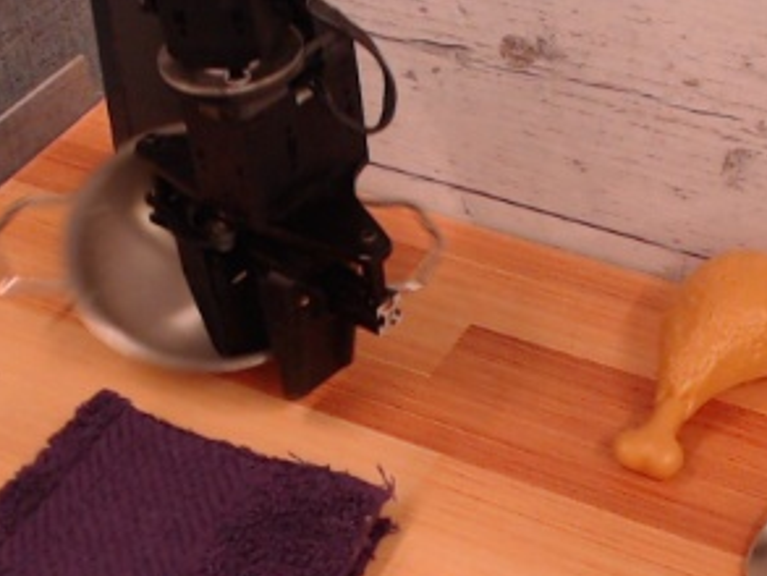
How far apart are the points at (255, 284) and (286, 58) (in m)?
0.10
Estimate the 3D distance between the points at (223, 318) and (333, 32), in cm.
10.4
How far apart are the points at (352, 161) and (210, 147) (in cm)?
4.5
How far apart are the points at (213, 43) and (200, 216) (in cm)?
7.2
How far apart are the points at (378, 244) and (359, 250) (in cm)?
0.5
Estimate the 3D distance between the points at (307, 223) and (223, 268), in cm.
5.4
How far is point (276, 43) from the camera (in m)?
0.43
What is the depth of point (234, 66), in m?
0.43
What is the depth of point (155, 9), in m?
0.44
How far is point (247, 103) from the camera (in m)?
0.43
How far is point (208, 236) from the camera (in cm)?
48.8
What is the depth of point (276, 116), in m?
0.45
